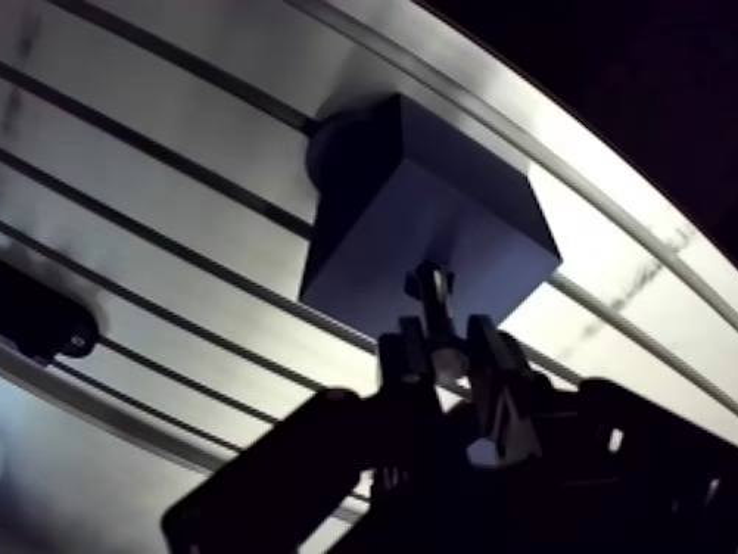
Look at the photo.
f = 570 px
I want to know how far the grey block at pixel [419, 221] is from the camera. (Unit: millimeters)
197 millimetres

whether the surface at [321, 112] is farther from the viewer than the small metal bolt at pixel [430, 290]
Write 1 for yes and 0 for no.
1

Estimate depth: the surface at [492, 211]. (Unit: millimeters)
196 millimetres

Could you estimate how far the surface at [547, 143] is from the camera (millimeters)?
250 millimetres

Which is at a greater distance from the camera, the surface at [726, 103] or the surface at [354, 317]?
The surface at [726, 103]

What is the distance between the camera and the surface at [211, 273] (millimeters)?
305 millimetres

